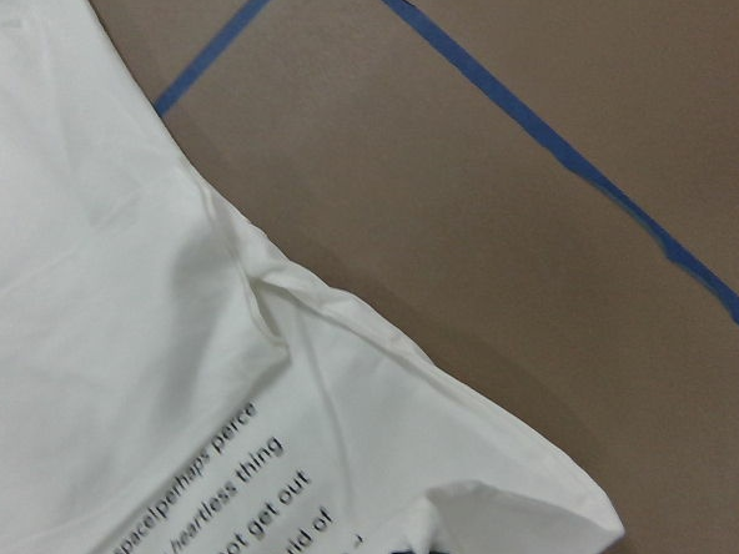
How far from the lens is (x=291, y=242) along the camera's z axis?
1.026 ft

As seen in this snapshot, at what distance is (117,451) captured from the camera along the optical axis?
0.296m

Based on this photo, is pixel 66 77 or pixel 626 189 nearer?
pixel 626 189

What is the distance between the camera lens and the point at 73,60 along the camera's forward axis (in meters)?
0.342

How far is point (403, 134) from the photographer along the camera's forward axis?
31.1 cm

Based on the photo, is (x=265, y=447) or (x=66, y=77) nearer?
(x=265, y=447)

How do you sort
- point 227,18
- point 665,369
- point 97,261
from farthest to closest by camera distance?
point 227,18 > point 97,261 > point 665,369

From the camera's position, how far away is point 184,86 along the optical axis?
1.099ft

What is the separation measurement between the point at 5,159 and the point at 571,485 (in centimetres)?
35.1

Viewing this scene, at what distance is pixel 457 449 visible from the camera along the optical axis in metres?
0.261

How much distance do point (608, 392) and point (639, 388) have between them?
1.4 centimetres

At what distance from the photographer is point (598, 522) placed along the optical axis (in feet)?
0.774

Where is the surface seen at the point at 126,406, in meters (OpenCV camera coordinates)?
(-0.125, 0.066, 0.297)

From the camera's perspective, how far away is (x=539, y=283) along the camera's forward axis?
0.290m

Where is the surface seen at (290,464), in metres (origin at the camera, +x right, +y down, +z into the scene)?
(-0.038, 0.091, 0.280)

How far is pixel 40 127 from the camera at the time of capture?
33.8cm

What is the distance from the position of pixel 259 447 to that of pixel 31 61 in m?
0.267

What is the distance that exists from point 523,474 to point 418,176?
0.512ft

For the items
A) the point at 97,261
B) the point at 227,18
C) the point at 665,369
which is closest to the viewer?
the point at 665,369

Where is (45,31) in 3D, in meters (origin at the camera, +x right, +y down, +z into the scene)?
(-0.196, -0.148, 0.348)

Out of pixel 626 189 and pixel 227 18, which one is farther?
pixel 227 18

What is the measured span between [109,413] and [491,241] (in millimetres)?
217

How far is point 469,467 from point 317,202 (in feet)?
0.510
